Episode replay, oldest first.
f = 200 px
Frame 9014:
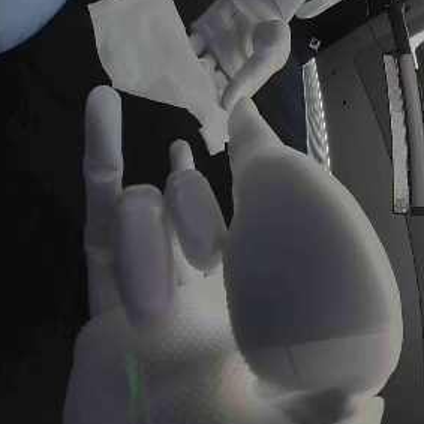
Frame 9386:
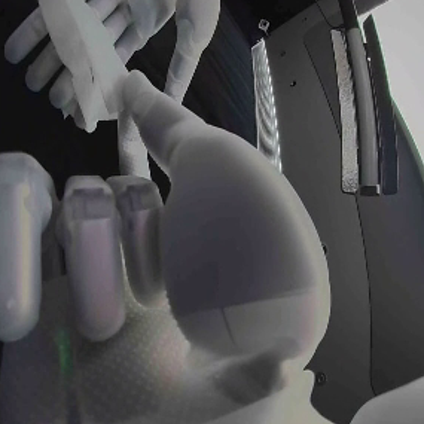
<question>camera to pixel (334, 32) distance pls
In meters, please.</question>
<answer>0.42 m</answer>
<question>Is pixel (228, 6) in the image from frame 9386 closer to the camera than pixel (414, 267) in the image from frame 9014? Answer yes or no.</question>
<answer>no</answer>
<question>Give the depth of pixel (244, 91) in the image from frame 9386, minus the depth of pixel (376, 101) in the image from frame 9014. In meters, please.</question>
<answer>0.59 m</answer>
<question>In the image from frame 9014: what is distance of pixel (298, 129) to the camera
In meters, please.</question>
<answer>1.73 m</answer>
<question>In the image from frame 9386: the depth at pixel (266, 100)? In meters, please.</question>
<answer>1.98 m</answer>
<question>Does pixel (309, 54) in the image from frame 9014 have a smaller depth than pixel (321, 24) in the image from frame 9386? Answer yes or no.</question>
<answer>no</answer>
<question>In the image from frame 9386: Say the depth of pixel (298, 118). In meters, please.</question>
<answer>1.66 m</answer>
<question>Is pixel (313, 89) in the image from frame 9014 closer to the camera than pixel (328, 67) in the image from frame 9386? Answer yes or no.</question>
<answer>no</answer>
